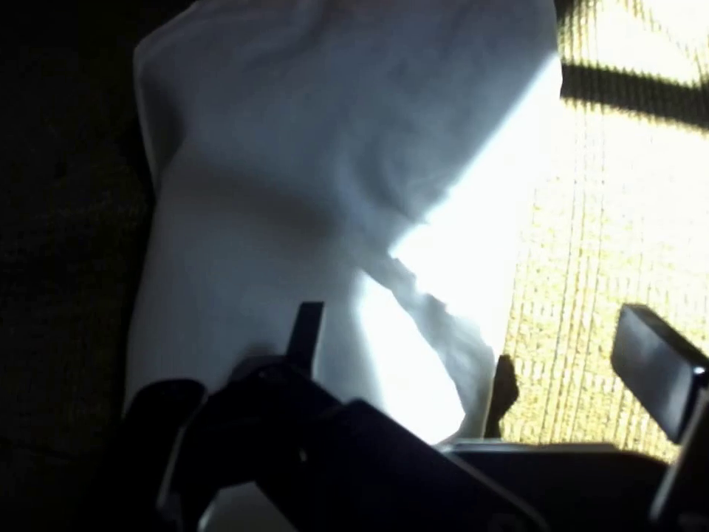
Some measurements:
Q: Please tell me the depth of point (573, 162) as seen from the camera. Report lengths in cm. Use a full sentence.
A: The distance from the camera to point (573, 162) is 21.6 centimetres.
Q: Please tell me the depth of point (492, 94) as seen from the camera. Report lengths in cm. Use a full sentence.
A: The distance from the camera to point (492, 94) is 21.3 centimetres.
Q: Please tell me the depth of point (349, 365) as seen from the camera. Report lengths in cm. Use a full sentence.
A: The distance from the camera to point (349, 365) is 18.7 centimetres.
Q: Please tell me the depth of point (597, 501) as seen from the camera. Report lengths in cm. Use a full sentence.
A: The distance from the camera to point (597, 501) is 8.3 centimetres.
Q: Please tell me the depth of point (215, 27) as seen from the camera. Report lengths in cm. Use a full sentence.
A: The distance from the camera to point (215, 27) is 22.4 centimetres.
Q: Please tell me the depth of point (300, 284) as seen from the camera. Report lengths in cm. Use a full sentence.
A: The distance from the camera to point (300, 284) is 19.3 centimetres.
